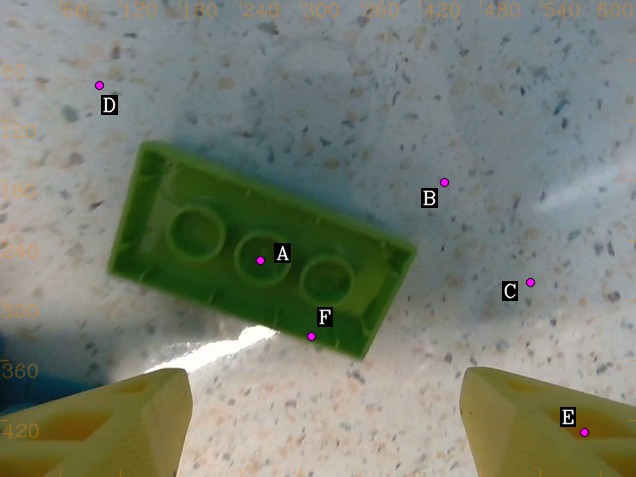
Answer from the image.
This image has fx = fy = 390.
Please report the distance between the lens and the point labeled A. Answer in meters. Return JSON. {"estimate_m": 0.093}
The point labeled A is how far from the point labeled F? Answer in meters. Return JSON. {"estimate_m": 0.022}
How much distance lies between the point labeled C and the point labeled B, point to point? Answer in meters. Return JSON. {"estimate_m": 0.038}
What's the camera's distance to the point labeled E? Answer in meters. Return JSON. {"estimate_m": 0.071}
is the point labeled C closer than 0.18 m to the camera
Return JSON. {"estimate": true}
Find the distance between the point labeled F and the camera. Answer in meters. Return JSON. {"estimate_m": 0.095}
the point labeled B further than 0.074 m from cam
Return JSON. {"estimate": true}
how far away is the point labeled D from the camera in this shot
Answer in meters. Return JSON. {"estimate_m": 0.088}
